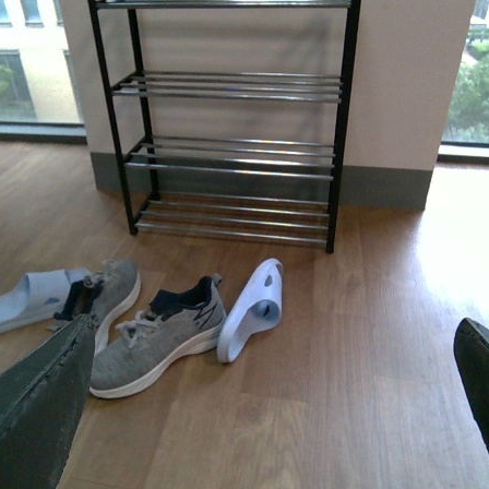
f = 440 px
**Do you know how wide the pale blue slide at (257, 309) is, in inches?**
About 3.3 in

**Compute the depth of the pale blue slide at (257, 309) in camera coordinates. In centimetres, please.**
About 81.0 cm

